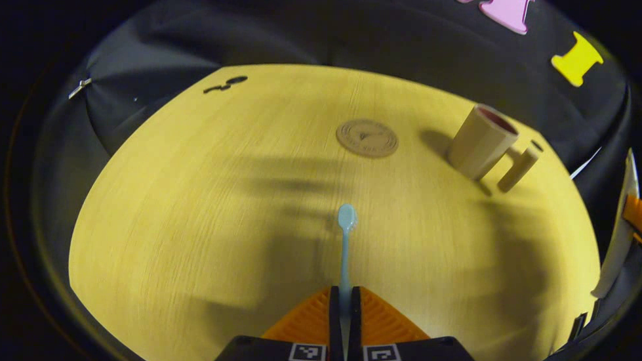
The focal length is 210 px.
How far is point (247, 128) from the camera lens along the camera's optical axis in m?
0.295

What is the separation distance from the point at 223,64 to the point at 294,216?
1.997ft

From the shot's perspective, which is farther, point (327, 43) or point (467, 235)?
point (327, 43)

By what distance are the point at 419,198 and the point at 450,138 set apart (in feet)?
0.606

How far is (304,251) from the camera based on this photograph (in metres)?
0.176

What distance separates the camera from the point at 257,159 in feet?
0.827

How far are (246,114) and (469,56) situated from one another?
1.746 ft

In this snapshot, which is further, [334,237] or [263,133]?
[263,133]

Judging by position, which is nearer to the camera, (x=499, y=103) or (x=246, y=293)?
(x=246, y=293)

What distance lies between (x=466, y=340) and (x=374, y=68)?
63.4cm

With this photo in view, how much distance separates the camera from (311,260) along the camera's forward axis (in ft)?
0.558

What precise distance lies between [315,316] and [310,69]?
0.584 metres

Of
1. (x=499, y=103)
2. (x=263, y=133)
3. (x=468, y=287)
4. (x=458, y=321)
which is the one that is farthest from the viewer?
(x=499, y=103)

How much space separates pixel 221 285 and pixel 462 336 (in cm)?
23.3

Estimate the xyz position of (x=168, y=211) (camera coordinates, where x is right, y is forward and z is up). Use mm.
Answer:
(-177, 193, -34)

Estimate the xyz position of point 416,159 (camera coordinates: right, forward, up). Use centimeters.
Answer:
(13.1, 26.7, 3.5)

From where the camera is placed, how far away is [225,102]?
35.7 cm

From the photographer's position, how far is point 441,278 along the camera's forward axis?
155 mm

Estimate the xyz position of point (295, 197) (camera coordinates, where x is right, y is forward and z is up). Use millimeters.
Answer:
(-27, 215, -20)

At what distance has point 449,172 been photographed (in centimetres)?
25.4

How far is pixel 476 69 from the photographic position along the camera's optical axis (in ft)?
1.166

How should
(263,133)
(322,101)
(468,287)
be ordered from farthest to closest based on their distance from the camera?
1. (322,101)
2. (263,133)
3. (468,287)

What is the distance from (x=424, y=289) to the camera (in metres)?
0.149
